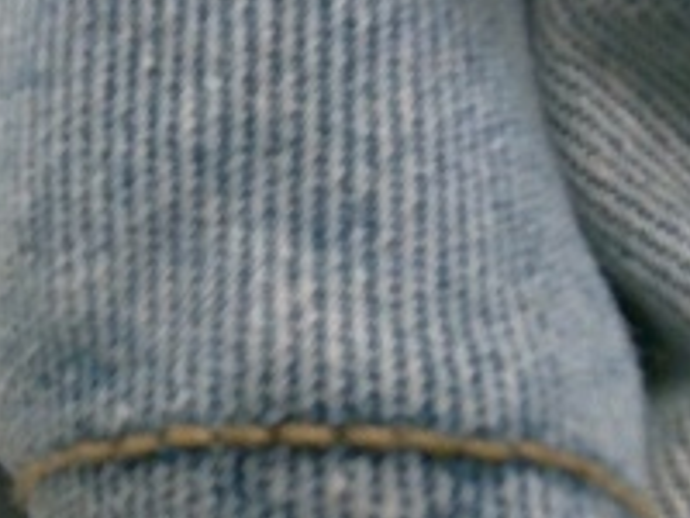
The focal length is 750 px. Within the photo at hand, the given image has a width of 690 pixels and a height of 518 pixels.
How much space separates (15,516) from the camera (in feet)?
0.197

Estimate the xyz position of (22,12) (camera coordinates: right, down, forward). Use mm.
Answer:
(-24, -19, 53)

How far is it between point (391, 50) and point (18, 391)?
0.037m

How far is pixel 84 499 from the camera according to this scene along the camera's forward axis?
0.163 feet

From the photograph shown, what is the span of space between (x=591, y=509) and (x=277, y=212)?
0.096 ft

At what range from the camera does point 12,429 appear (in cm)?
5.3

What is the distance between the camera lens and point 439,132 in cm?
5.6

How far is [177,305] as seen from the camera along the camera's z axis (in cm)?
5.0

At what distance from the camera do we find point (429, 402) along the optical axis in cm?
4.9

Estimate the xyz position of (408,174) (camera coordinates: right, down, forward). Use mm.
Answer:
(4, -6, 54)

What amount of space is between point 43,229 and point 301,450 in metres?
0.024

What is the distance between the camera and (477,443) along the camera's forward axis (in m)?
0.050

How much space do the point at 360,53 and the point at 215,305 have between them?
21 millimetres

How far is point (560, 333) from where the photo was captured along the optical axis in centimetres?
5.6

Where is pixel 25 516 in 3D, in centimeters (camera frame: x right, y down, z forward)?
(-2.7, 2.2, 6.0)

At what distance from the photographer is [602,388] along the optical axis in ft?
0.187

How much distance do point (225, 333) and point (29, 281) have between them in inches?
0.62
